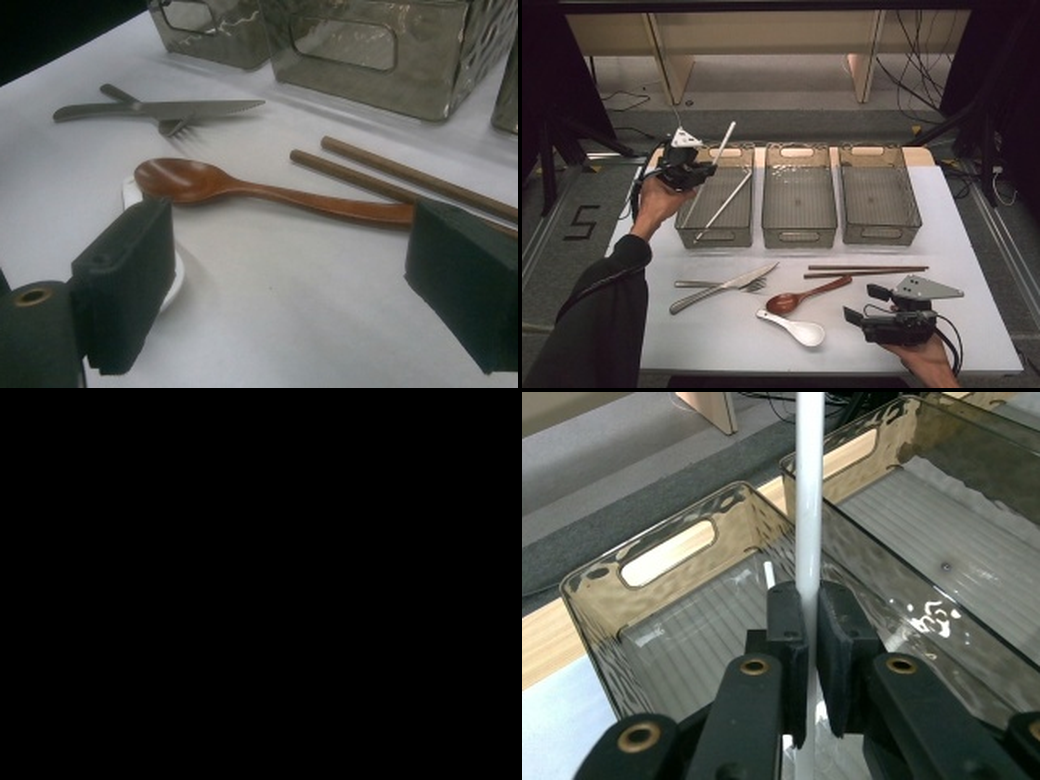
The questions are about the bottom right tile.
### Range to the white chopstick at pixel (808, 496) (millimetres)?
85

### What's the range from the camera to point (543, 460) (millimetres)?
1664

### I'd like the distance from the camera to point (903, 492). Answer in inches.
14.1

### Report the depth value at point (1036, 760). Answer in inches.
2.0

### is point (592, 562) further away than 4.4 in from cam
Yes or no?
yes

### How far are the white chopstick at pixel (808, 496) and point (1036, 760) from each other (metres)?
0.066

